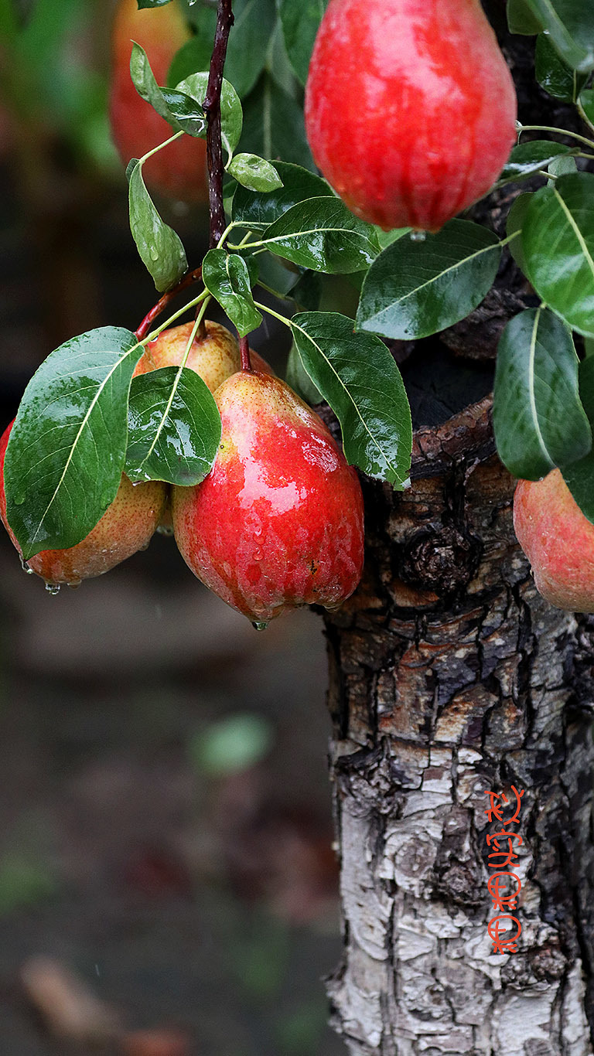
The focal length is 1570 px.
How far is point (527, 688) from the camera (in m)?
0.666
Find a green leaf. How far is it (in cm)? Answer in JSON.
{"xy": [358, 392], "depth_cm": 55.8}
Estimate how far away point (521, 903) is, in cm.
68.7
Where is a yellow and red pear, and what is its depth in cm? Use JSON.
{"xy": [273, 505], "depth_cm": 55.4}
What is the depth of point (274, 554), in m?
0.558
